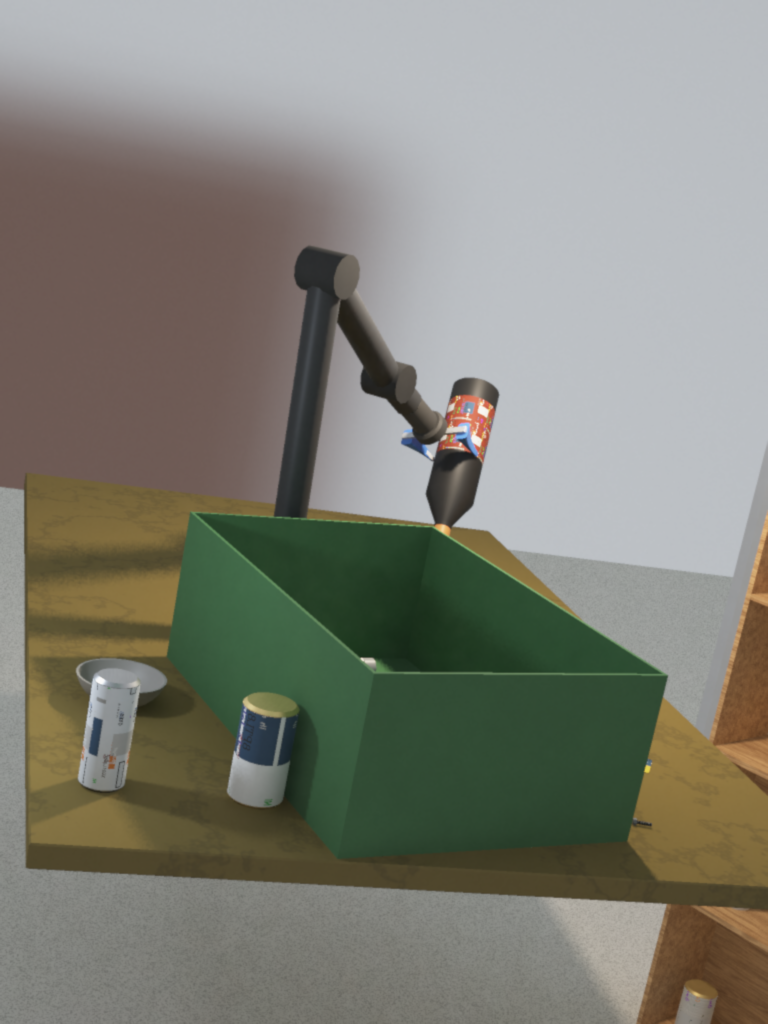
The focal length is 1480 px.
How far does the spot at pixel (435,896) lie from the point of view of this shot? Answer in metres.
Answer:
3.39 m
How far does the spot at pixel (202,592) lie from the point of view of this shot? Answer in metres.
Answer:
2.03 m
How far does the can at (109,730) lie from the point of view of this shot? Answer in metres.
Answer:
1.65 m
